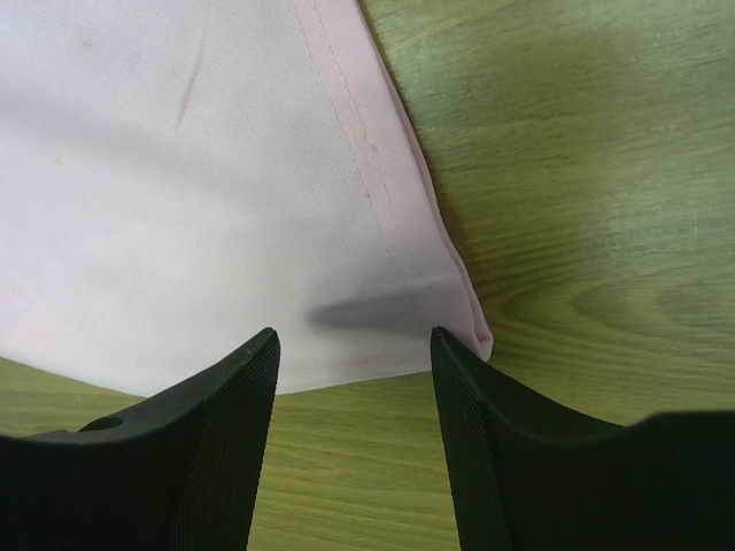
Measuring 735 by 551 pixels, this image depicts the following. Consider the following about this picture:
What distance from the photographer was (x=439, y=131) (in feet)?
0.416

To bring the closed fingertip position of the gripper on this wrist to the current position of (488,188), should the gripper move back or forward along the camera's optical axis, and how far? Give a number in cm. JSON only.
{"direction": "back", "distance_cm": 2.1}

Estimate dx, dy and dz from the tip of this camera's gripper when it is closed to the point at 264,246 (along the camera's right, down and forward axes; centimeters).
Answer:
(-3.2, -3.1, 1.4)

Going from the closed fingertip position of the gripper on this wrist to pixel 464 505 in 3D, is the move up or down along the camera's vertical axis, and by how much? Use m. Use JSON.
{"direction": "down", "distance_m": 0.031}

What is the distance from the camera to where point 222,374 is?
10.4cm

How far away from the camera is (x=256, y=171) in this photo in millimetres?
151

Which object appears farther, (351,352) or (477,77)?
(351,352)

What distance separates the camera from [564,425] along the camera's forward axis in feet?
0.232

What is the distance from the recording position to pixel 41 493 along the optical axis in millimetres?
49

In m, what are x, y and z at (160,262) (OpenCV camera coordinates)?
(-0.087, -0.006, 0.185)

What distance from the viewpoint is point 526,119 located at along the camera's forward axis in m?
0.118

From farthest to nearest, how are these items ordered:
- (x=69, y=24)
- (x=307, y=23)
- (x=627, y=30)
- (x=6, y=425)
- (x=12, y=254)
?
(x=6, y=425)
(x=12, y=254)
(x=69, y=24)
(x=307, y=23)
(x=627, y=30)

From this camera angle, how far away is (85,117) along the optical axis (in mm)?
167

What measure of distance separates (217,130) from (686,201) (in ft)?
0.459

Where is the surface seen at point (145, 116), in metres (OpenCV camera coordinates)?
(-0.080, -0.057, 0.158)

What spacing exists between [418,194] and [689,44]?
0.072 metres

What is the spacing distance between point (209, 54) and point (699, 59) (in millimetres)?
134

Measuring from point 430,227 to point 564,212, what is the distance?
0.124ft

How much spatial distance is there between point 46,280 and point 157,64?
132mm

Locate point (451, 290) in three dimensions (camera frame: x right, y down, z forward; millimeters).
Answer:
(25, 4, 142)

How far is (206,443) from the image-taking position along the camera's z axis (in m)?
0.086

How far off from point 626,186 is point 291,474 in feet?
0.588

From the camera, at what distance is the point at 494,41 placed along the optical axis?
0.114 m

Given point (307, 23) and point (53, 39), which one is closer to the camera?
point (307, 23)

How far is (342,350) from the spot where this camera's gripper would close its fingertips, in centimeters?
2.2

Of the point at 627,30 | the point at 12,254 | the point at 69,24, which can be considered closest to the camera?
the point at 627,30

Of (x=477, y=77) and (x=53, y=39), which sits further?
(x=53, y=39)
